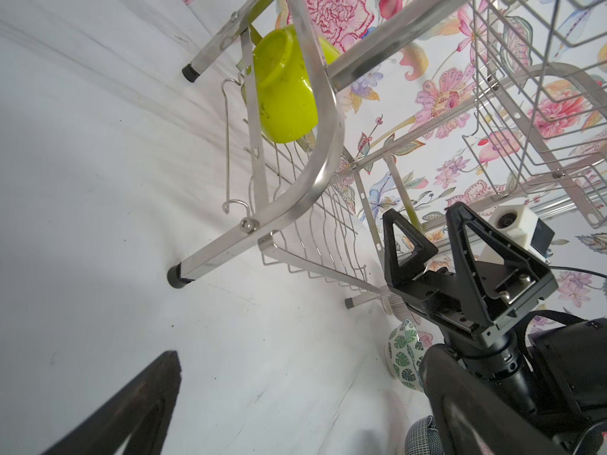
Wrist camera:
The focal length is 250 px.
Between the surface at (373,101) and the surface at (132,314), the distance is 21 inches.
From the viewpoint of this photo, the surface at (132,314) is 6 inches away.
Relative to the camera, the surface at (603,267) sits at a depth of 26 inches.
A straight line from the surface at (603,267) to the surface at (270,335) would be 36 inches long.
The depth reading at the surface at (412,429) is 15 inches.
